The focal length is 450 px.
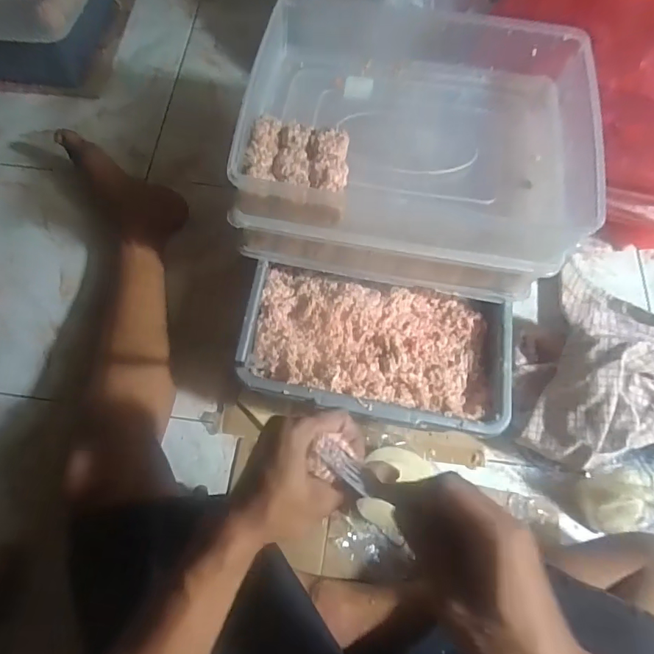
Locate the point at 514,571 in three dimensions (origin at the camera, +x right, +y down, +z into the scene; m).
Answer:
(0.107, 0.145, 0.279)

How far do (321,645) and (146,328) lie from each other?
0.410 m

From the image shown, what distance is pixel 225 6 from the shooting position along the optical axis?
918 mm

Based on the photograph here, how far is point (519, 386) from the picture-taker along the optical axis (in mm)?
621

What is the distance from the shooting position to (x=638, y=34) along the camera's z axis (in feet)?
1.895

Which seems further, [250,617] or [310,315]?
[310,315]

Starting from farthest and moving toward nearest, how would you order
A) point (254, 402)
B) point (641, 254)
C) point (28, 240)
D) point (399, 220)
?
point (641, 254) > point (28, 240) > point (254, 402) > point (399, 220)

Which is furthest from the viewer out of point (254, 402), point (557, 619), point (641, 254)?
point (641, 254)

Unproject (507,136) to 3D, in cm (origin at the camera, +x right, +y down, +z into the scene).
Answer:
(20.7, -22.6, 57.9)

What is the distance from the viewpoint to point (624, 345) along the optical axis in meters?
0.557

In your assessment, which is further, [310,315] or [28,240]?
[28,240]

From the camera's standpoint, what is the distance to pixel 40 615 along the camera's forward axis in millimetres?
489

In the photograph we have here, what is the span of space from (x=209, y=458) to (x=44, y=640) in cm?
28.2

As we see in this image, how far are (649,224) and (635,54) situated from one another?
20.9cm

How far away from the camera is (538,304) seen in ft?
2.360

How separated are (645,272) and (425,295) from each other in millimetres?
404

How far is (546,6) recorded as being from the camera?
611 millimetres

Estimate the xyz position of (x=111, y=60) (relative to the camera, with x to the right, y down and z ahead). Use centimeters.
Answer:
(-43.0, -52.5, 84.7)

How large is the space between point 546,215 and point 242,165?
1.095ft

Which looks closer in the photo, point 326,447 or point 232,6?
point 326,447

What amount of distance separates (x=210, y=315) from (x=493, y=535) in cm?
51.0

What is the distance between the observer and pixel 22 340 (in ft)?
1.979

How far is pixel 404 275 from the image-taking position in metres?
0.550
